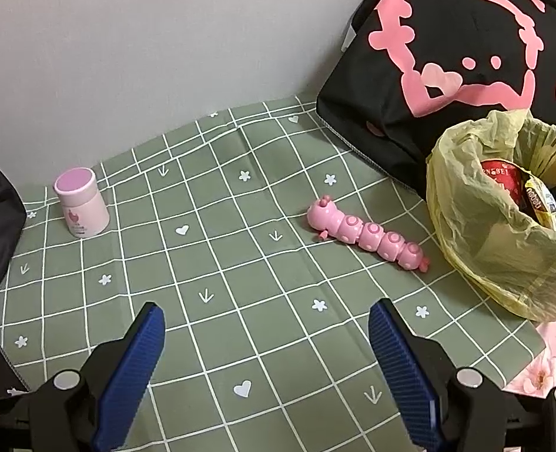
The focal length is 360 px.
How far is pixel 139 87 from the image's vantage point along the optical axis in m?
0.402

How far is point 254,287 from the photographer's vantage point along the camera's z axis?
0.345m

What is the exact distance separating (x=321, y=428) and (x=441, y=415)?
0.694ft

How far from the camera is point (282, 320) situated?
0.319m

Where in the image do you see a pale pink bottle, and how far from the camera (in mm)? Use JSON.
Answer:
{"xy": [81, 203], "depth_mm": 351}

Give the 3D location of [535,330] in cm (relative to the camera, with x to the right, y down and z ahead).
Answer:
(27.5, 11.1, 30.0)

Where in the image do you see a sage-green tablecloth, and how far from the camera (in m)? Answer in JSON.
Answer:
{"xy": [210, 314], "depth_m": 0.318}

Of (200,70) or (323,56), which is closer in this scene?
(200,70)

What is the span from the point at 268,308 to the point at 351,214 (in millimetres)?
164

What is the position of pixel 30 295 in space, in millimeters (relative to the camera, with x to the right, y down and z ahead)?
(-259, 75, 310)

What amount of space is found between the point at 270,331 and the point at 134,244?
0.592 feet

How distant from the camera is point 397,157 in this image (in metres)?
0.422

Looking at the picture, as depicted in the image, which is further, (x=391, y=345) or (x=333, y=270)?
(x=333, y=270)

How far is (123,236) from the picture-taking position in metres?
0.384

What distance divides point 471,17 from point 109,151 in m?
0.533

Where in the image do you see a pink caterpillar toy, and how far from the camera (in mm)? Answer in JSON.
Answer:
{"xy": [366, 241], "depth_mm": 381}

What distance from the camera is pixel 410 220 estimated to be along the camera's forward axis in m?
0.417

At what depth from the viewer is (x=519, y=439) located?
0.061m

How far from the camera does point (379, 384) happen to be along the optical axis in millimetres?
273

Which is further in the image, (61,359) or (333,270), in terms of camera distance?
(333,270)
